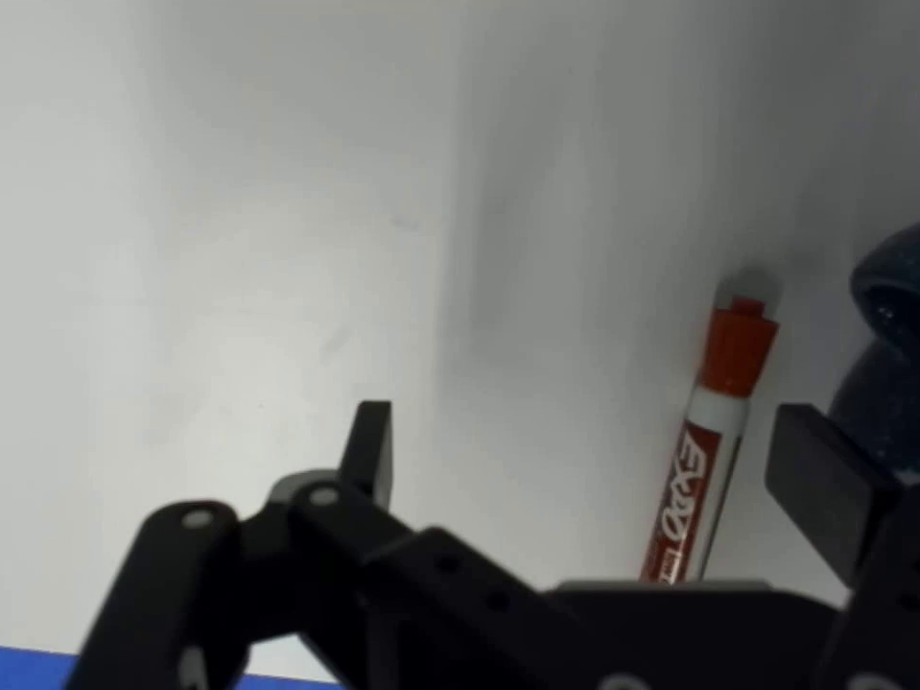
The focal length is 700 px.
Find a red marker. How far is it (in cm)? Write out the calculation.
Location: (737, 341)
Opposite edges: (680, 435), (736, 452)
Apparent size = sqrt((736 - 680)**2 + (452 - 435)**2) = 59 px
Physical size ~ 1.7 cm
Depth = focal length * physical size / apparent size = 700 * 1.7 / 59 = 20.2 cm
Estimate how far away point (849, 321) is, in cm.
21.5
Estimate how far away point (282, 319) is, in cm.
22.1
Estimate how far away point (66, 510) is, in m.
0.239
